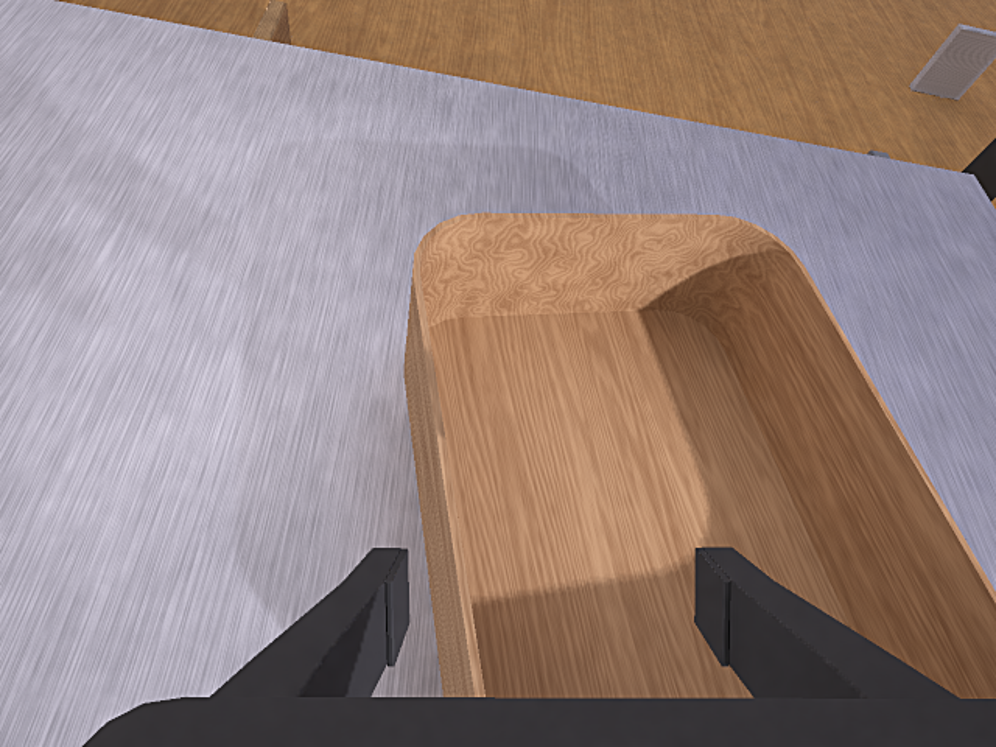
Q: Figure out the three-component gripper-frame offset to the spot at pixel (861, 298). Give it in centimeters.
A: To get to the spot at pixel (861, 298): 26 cm to the right, 10 cm up and 31 cm forward.
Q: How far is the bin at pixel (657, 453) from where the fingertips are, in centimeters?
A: About 20 cm.
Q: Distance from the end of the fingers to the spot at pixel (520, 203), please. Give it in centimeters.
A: It measures 34 cm.
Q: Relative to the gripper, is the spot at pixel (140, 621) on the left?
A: Yep.
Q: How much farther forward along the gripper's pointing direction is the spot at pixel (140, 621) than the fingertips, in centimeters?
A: 9 cm ahead.
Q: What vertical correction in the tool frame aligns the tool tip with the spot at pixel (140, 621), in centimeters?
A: A correction of 6 cm down.
